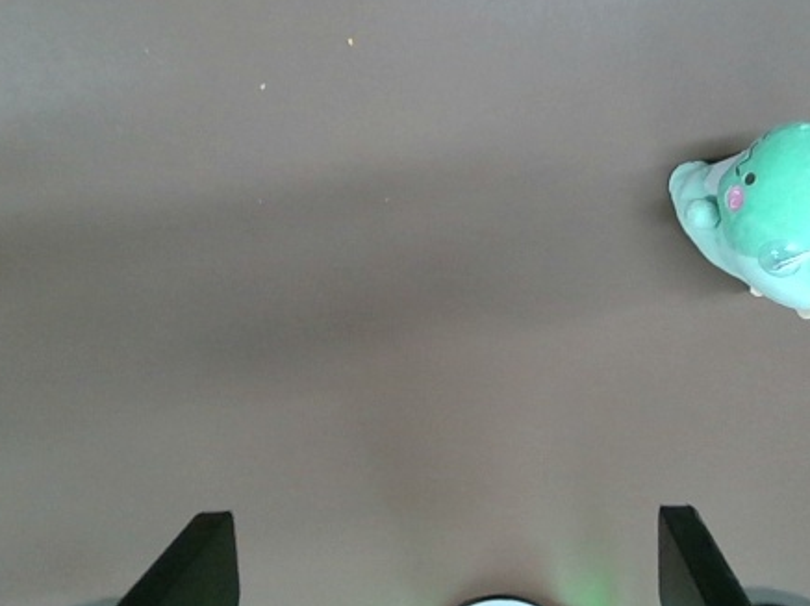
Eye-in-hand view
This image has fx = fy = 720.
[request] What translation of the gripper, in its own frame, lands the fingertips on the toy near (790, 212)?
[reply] right: 19.6 cm, up: 5.7 cm, forward: 28.6 cm
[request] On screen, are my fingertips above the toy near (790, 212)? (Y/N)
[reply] N
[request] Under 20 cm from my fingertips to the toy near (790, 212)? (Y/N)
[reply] N
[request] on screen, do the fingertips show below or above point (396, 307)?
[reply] below
